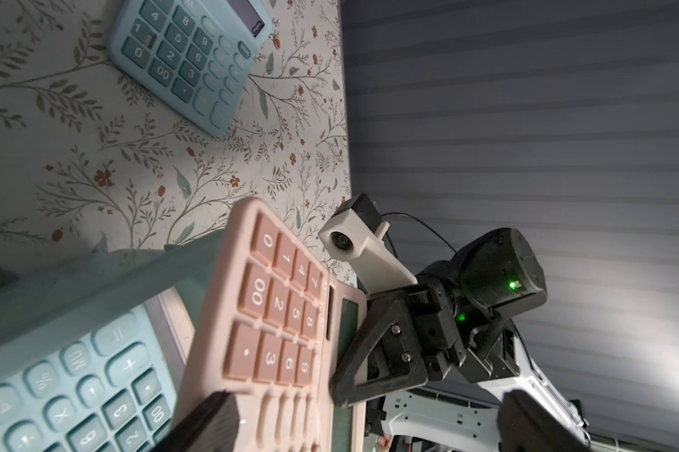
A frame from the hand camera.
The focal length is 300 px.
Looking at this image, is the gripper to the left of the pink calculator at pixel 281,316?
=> No.
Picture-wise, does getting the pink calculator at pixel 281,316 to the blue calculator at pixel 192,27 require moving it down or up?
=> up
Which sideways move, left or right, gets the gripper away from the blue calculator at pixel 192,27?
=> right
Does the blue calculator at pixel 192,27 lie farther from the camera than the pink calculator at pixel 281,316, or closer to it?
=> farther
